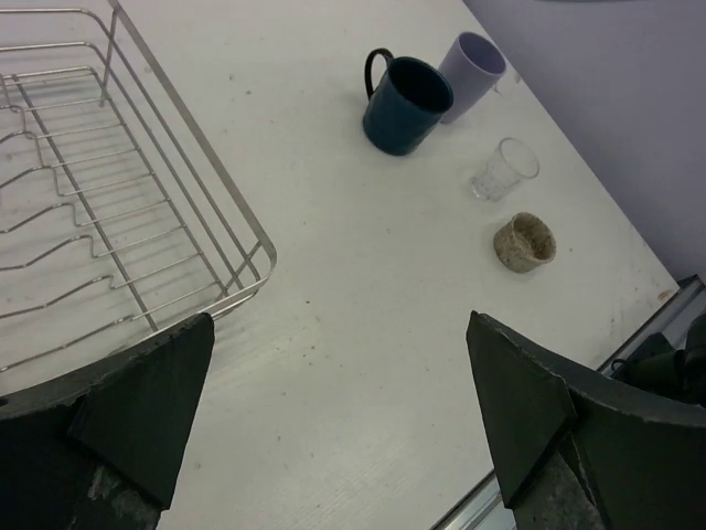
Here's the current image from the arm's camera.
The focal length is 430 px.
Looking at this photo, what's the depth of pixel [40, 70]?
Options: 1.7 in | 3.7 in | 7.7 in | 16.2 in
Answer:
16.2 in
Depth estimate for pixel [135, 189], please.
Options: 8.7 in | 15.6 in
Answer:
15.6 in
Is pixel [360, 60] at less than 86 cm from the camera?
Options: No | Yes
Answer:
Yes
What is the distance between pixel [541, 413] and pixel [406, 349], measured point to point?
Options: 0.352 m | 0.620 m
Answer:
0.352 m
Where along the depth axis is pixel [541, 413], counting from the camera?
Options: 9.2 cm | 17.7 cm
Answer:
9.2 cm
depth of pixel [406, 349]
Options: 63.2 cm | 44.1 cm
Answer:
44.1 cm
